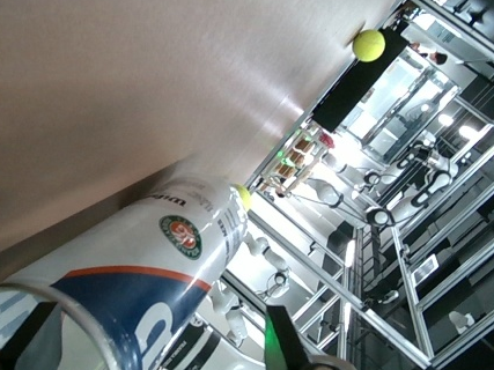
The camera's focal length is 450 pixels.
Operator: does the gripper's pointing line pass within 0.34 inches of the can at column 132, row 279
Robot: no
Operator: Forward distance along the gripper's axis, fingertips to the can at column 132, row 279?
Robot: Roughly 1.6 centimeters ahead of the tips.
